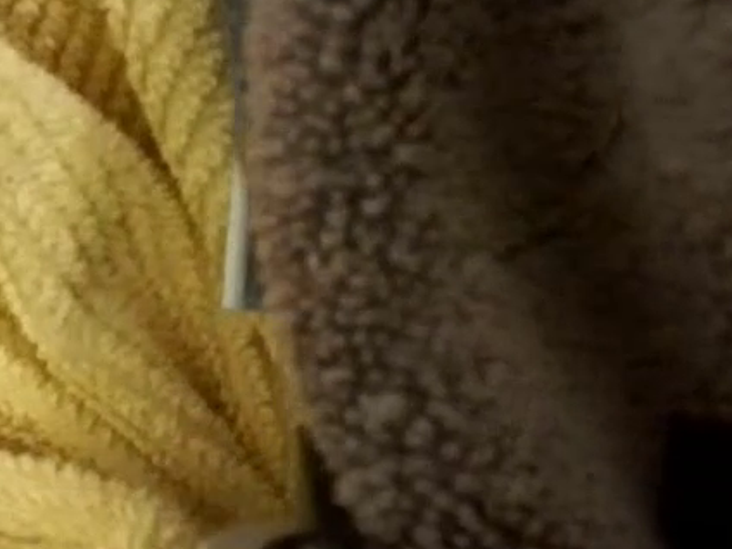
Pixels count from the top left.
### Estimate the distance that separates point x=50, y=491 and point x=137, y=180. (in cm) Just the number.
5.4

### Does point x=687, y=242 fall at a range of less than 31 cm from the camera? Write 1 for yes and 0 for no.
1

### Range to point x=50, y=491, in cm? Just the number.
20.6

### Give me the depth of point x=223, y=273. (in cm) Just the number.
20.7

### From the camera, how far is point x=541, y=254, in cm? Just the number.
14.6

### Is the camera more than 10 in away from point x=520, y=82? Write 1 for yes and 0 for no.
0

